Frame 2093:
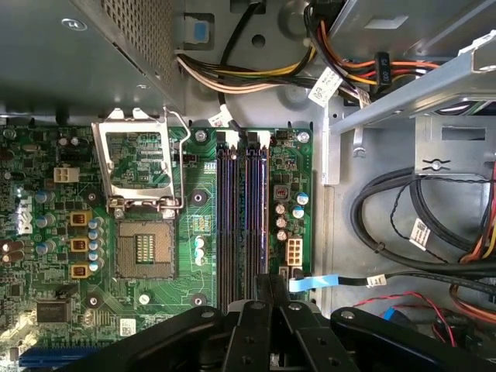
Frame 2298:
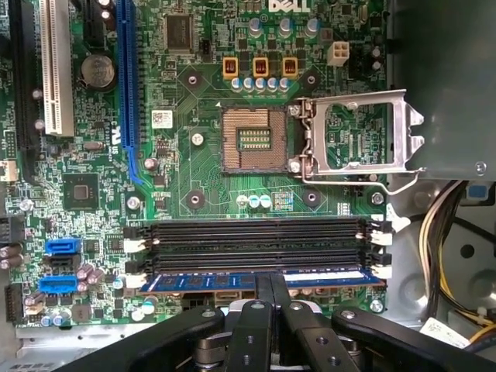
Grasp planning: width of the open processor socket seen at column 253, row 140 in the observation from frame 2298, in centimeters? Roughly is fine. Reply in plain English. Probably around 4 cm.
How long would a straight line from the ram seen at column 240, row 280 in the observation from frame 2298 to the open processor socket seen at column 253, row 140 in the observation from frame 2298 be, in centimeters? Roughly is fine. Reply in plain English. I get 9 cm.
